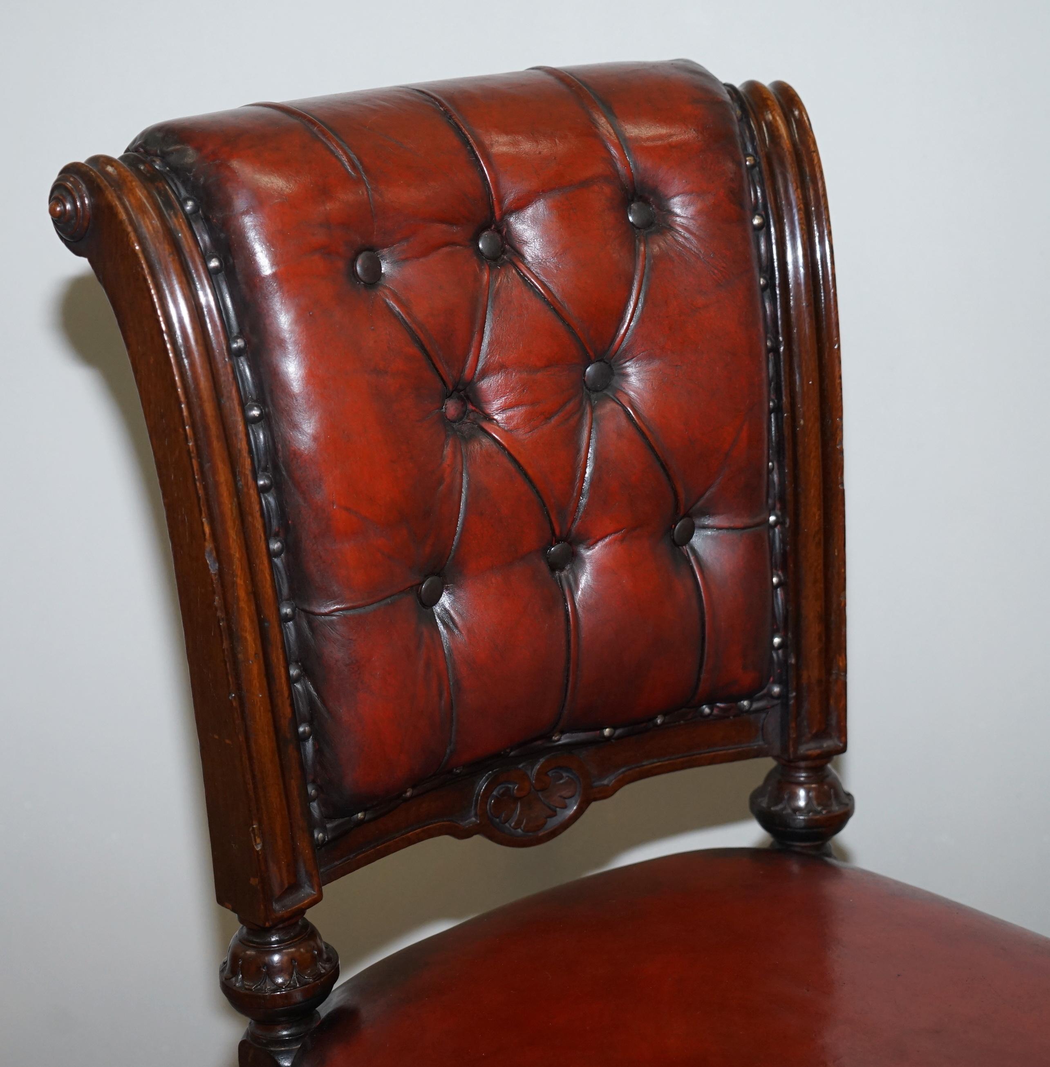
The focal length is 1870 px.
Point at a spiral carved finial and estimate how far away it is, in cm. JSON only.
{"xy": [70, 207], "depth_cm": 107.6}
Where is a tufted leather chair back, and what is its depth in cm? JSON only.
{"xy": [494, 437], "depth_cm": 115.5}
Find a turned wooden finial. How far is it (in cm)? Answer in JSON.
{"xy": [802, 804], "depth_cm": 130.3}
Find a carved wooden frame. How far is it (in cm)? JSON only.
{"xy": [249, 594], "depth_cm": 106.8}
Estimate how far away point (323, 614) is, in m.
1.095
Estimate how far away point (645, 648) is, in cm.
121.0
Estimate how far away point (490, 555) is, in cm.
115.6
